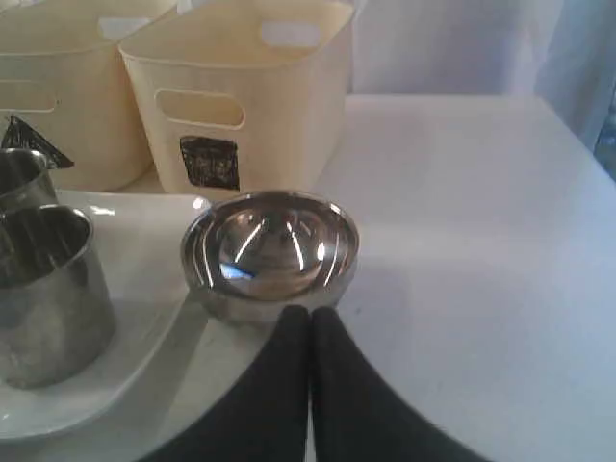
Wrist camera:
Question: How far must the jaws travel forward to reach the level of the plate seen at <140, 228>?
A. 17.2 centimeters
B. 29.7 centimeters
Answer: B

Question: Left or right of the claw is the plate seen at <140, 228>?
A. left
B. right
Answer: A

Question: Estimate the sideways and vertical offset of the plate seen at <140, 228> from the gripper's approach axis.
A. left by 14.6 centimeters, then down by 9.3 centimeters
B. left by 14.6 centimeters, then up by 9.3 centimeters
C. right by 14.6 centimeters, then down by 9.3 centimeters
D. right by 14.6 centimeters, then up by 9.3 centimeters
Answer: A

